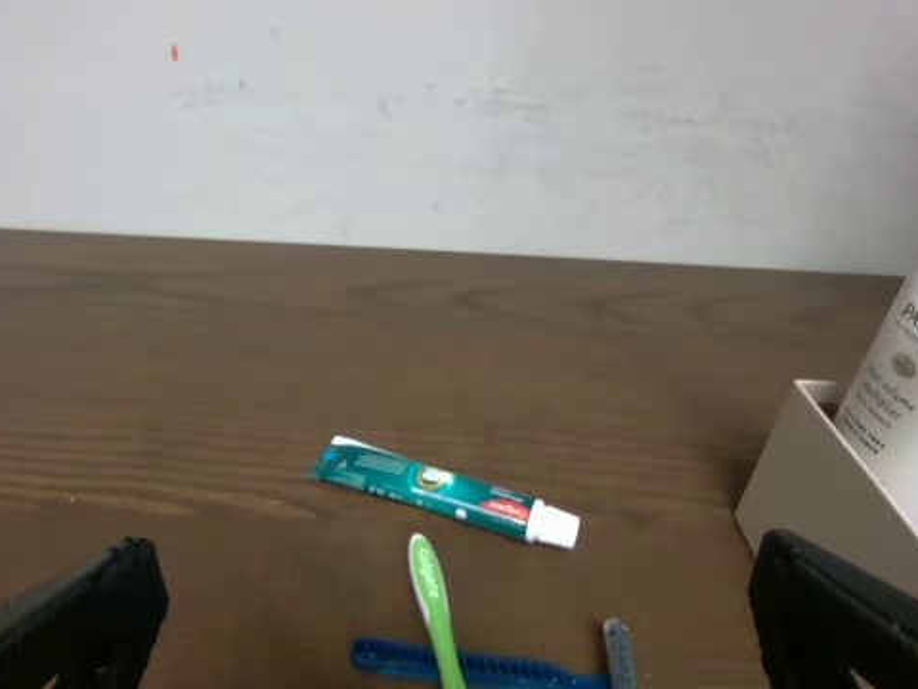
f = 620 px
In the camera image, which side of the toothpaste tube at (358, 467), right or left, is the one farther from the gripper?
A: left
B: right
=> A
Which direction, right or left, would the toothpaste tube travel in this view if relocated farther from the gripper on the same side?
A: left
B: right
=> A
